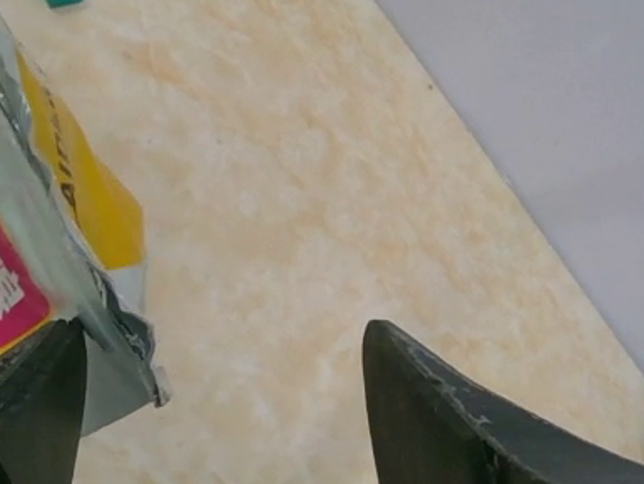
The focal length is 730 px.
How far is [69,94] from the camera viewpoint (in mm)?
455

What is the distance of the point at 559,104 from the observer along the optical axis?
0.63 meters

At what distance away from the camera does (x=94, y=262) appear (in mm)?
140

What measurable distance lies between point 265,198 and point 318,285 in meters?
0.07

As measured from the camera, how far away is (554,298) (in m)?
0.68

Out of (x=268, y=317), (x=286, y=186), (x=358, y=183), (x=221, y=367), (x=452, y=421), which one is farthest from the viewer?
(x=358, y=183)

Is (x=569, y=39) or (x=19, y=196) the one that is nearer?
(x=19, y=196)

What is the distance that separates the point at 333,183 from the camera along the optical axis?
0.57 metres

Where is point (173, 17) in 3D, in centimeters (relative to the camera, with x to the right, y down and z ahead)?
(-11.1, -16.6, 52.5)

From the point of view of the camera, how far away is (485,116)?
26.43 inches

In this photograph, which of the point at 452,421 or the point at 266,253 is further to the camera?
the point at 266,253

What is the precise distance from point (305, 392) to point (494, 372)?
7.37 inches

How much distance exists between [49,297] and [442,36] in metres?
0.56

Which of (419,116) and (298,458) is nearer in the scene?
(298,458)

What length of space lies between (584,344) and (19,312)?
2.000 ft

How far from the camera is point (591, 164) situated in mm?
641

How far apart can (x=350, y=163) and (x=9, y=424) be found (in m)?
0.50

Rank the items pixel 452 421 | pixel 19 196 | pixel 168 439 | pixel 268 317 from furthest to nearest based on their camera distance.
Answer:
pixel 268 317, pixel 168 439, pixel 19 196, pixel 452 421

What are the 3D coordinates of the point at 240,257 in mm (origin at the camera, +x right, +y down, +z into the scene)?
(-57, 10, 494)

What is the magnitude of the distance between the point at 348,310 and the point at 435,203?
0.15m

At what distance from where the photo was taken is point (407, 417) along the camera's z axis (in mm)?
114

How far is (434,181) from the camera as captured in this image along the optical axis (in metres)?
0.63

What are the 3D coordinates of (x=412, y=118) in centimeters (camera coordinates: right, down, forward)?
(7.7, -10.8, 64.6)
